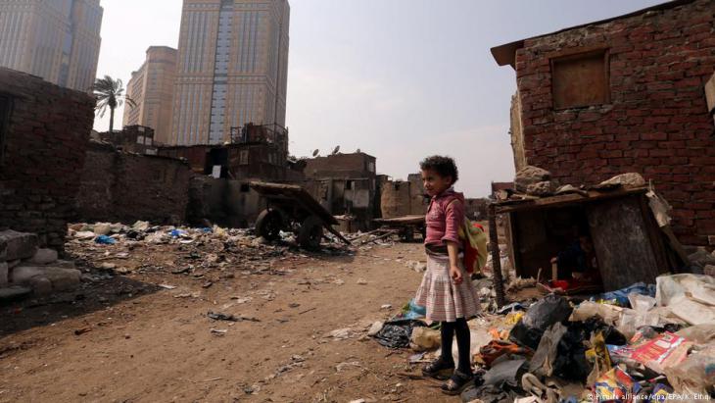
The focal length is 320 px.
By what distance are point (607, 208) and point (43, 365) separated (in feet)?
21.0

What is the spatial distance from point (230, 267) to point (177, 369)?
14.4 ft

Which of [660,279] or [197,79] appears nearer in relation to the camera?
[660,279]

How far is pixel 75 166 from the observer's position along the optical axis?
6270 mm

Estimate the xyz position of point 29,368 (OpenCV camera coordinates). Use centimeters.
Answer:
(-292, 148, 288)

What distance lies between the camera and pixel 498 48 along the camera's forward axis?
19.5 ft

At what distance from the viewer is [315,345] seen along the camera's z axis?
3.42 m

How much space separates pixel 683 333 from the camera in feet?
7.60

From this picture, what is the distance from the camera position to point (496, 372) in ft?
7.66

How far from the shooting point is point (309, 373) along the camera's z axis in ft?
9.06

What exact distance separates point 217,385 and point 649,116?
21.4ft

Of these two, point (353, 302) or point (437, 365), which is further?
point (353, 302)

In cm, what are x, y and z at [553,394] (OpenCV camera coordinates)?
(124, 122, 204)

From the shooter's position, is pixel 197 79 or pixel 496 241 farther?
pixel 197 79

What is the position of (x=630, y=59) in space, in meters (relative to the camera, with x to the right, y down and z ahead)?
(4.24, -2.21, 5.04)

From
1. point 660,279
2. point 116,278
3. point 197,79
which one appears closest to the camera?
point 660,279

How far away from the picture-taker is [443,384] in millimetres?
2420

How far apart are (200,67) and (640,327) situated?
58.2m

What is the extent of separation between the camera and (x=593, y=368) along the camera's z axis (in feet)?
7.30

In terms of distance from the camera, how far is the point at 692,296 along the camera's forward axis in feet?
9.27

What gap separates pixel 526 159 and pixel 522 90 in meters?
1.21

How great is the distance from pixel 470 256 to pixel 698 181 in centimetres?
441

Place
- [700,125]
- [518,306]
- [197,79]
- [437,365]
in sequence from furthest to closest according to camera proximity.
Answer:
1. [197,79]
2. [700,125]
3. [518,306]
4. [437,365]
